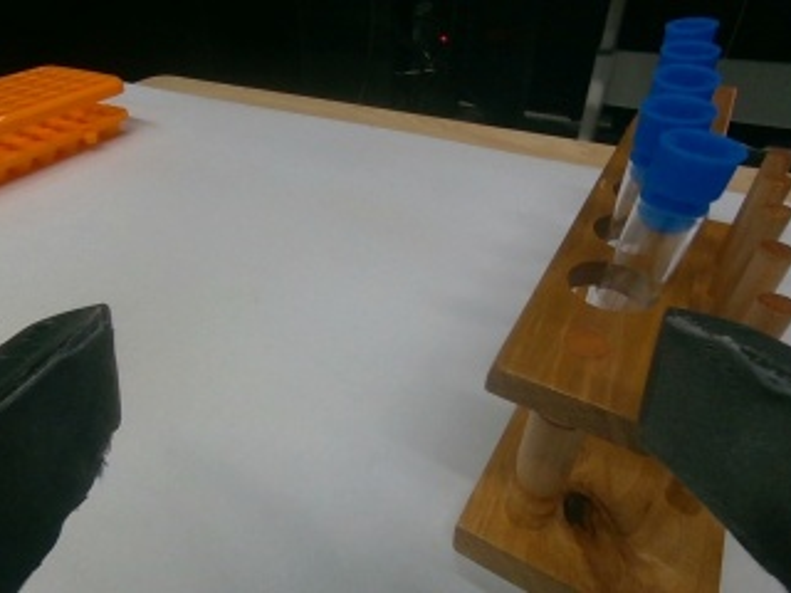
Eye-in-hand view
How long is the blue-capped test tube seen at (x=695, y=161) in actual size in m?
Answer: 0.044 meters
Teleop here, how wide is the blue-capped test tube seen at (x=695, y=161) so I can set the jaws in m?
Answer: 0.014 meters
